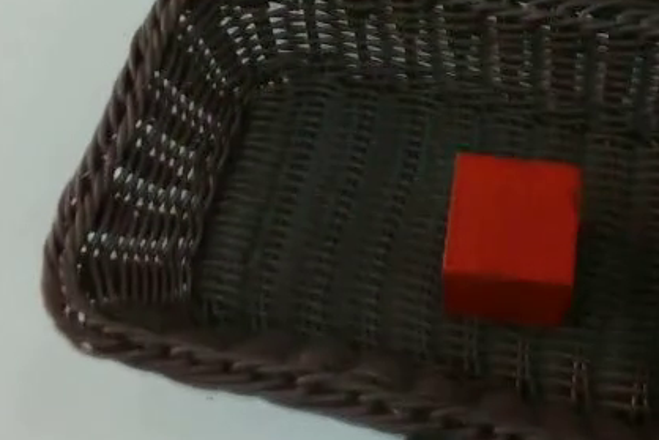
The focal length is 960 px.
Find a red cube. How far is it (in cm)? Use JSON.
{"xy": [516, 207], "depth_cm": 36.2}
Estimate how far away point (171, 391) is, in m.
0.407
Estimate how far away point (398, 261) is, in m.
0.408
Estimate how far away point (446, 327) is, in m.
0.396
